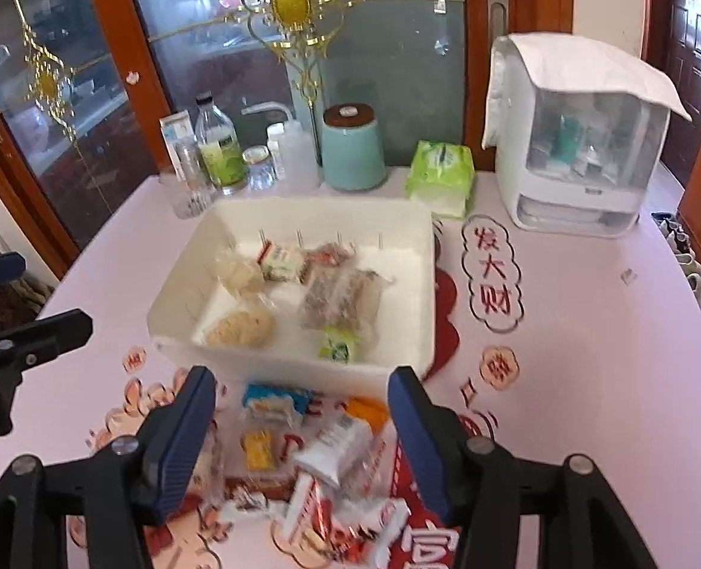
Q: Distance from the spot at pixel (317, 422) to the spot at pixel (380, 79)?
a) 0.568 m b) 0.939 m
A: a
Q: Estimate depth: the spot at pixel (481, 452).
a) 0.043 m b) 0.081 m c) 0.153 m
A: b
Q: distance the spot at pixel (136, 330) and the spot at pixel (100, 79)
a) 0.375 m b) 0.642 m
A: b
Q: Distance, the spot at pixel (481, 452) to the spot at pixel (97, 367)?
a) 0.524 m b) 0.082 m c) 0.282 m d) 0.152 m
A: a
Q: So how far away from us is the spot at pixel (317, 422) in this picture?
a) 1.245 m b) 0.370 m c) 2.283 m d) 0.679 m
A: b
